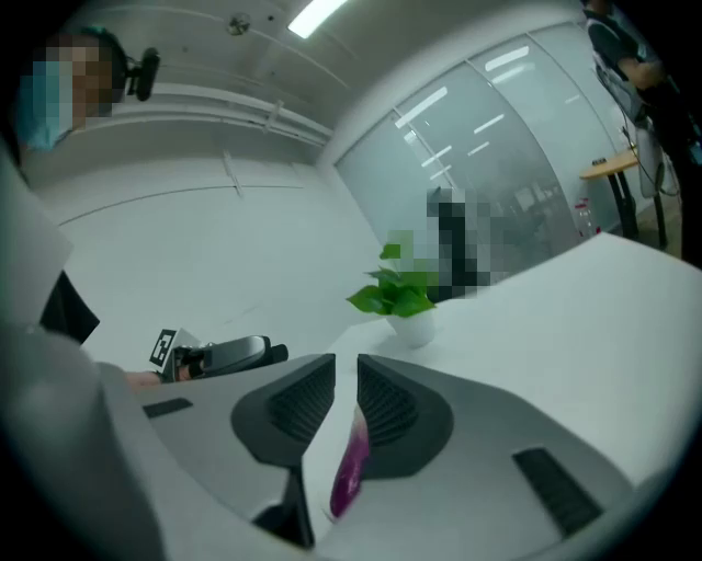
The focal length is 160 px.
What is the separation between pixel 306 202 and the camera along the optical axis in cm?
184.2

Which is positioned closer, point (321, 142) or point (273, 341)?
point (273, 341)

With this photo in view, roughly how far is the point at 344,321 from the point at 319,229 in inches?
40.48

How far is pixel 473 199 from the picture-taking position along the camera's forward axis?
56.24 inches

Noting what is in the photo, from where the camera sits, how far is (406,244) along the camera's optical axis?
1.128 feet

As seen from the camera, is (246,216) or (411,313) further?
(246,216)

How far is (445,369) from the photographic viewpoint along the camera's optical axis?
231mm

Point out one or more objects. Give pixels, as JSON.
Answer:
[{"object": "eggplant", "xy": [352, 470]}]

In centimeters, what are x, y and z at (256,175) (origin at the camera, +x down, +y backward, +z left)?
(-106.1, -147.0, 99.7)

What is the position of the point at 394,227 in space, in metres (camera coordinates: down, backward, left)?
(-0.619, -2.044, -0.568)

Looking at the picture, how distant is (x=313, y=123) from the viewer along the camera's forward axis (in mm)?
1612

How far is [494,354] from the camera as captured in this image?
0.635ft

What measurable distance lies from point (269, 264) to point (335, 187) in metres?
1.63

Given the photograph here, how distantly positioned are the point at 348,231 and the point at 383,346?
6.193 ft

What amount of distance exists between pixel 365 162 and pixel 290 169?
990 mm

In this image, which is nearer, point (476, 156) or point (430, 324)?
point (430, 324)

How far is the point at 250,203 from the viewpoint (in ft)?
4.34

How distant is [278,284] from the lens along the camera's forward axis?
1.24m
